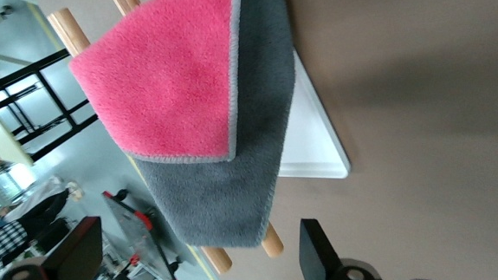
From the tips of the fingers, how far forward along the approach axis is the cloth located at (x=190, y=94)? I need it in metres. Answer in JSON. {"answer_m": 0.063}
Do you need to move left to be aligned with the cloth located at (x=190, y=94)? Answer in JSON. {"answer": true}
